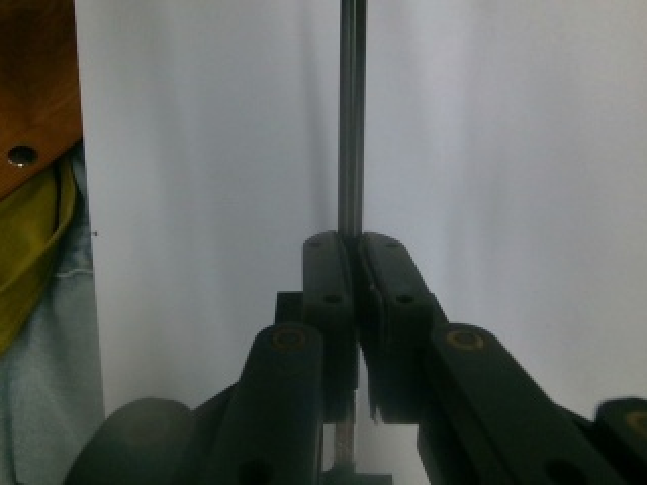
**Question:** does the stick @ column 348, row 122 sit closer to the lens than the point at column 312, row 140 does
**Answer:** yes

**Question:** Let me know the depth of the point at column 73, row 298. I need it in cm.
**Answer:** 25.8

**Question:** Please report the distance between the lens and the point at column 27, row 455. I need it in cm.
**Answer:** 24.8

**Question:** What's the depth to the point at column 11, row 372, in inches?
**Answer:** 9.3

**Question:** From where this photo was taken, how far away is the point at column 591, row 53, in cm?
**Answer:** 15.9

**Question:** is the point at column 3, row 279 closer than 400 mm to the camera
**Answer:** yes

